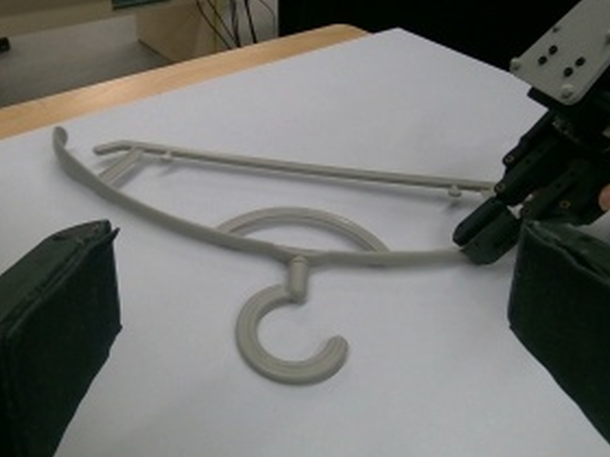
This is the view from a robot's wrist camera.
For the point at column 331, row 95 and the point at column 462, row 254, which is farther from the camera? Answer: The point at column 331, row 95
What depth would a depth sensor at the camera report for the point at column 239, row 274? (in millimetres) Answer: 302 mm
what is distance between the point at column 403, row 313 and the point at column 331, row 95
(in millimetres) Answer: 289 mm
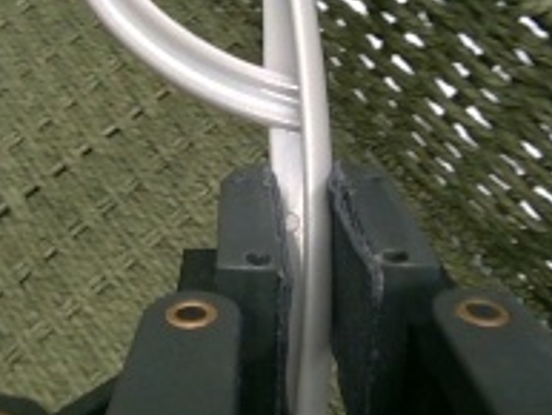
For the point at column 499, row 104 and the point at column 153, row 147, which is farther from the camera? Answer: The point at column 153, row 147
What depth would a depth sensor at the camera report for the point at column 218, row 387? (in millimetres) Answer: 61 mm
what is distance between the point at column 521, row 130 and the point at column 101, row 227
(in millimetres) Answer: 145 mm
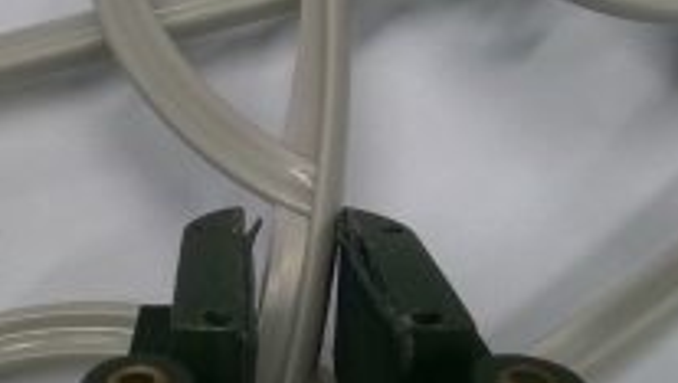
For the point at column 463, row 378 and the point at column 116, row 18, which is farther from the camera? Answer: The point at column 116, row 18
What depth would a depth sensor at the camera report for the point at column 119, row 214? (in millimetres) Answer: 126 mm
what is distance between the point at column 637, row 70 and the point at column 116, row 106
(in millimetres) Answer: 104 mm
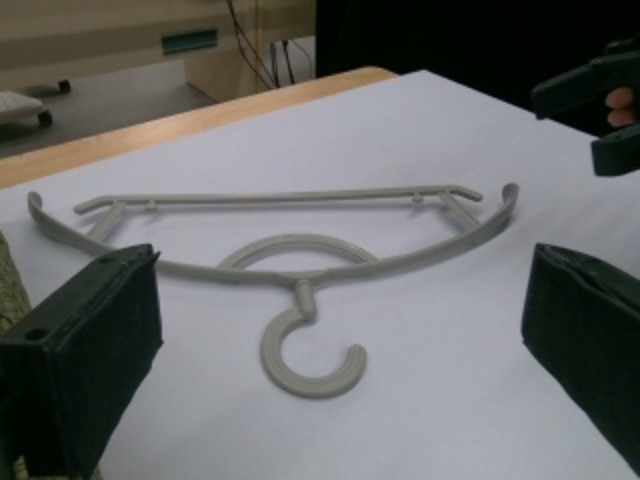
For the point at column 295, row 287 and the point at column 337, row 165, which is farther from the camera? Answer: The point at column 337, row 165
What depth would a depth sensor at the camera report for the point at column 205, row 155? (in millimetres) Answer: 435 mm
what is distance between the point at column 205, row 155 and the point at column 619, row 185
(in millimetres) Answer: 430 mm
